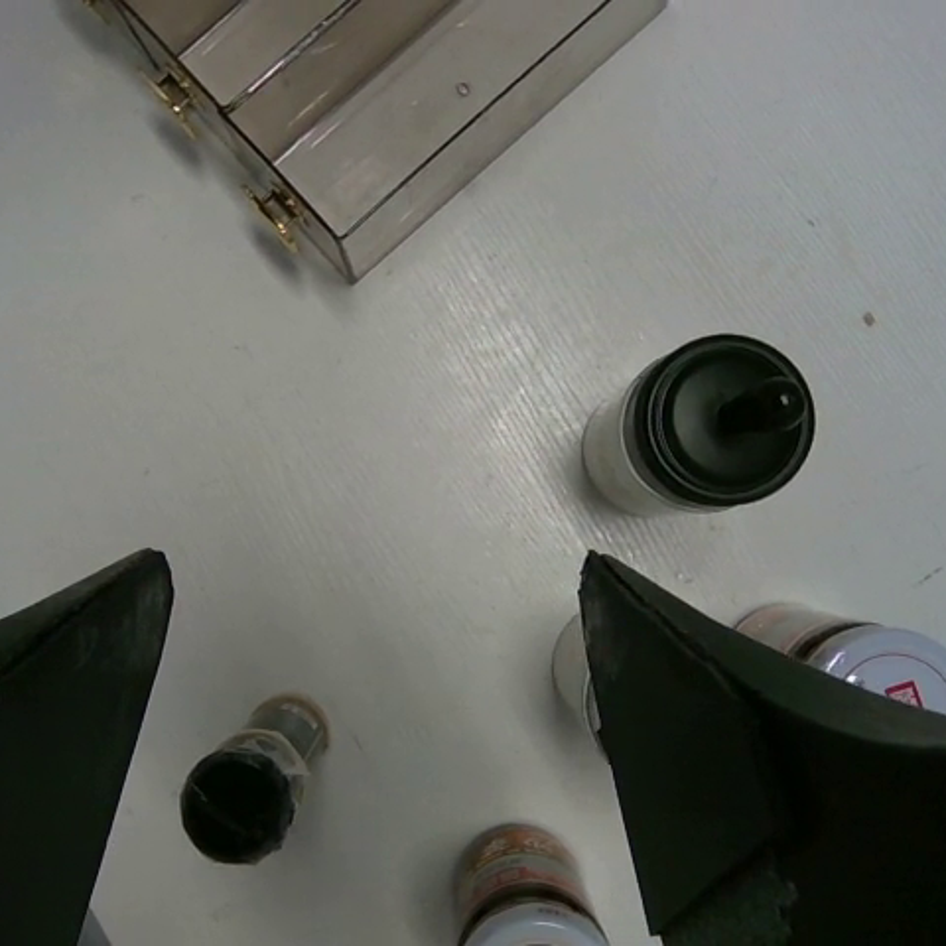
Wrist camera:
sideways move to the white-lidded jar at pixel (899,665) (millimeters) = right 183
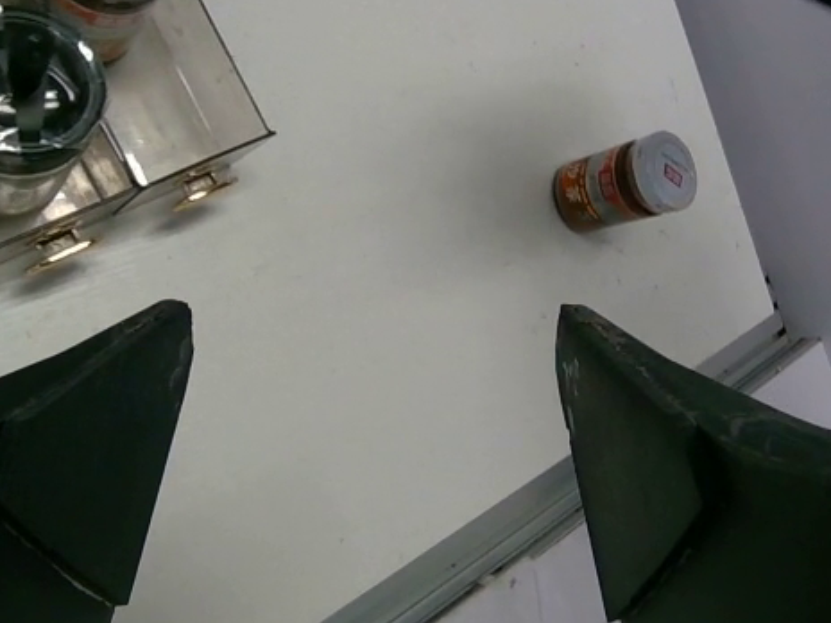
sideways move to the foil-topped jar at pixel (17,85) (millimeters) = left 138
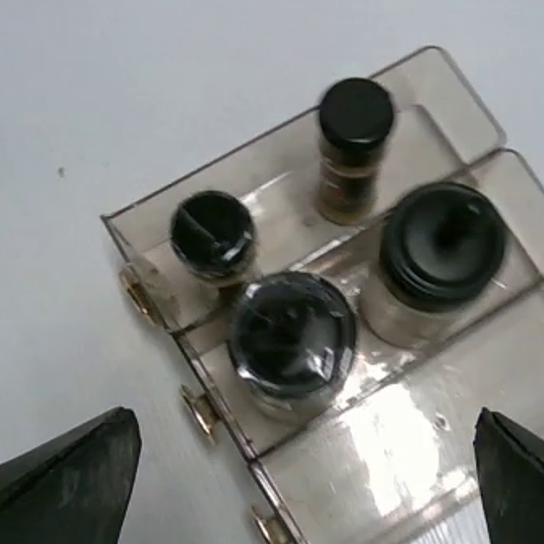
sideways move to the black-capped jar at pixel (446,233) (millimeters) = right 59
